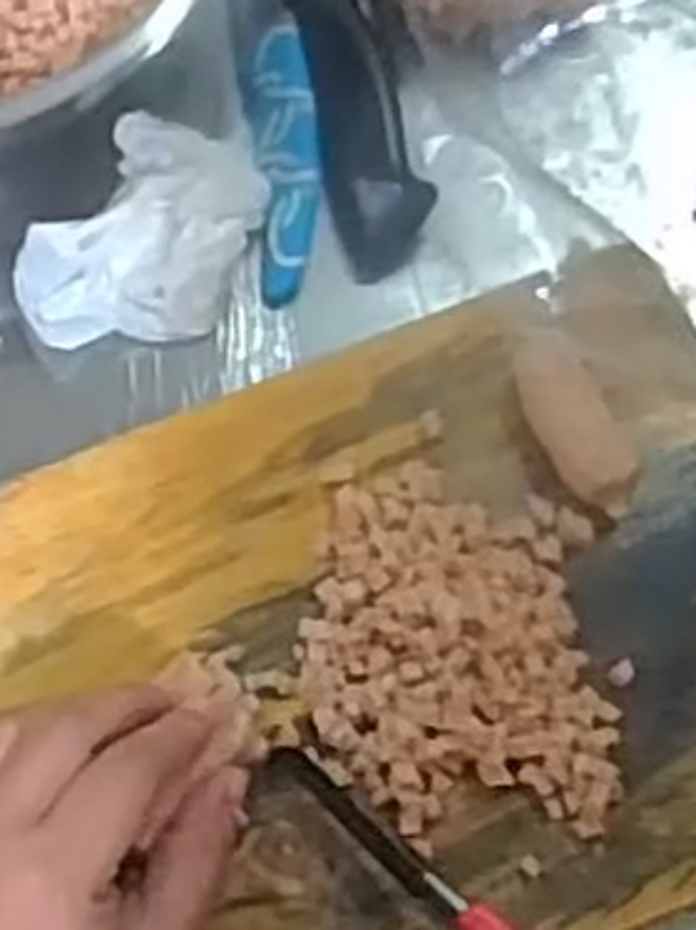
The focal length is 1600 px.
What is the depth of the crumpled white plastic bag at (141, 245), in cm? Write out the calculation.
Opposite edges: (26, 231), (256, 230)
Real size ≈ 7.4 cm
Size in pixels = √((256 − 26)² + (231 − 230)²) = 230 px
Depth = focal length × real size ÷ size in pixels = 1600 × 7.4 ÷ 230 = 51.5 cm
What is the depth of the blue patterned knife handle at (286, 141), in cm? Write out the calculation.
Opposite edges: (272, 22), (297, 295)
Real size ≈ 9.1 cm
Size in pixels = √((297 − 272)² + (295 − 22)²) = 274 px
Depth = focal length × real size ÷ size in pixels = 1600 × 9.1 ÷ 274 = 53.1 cm
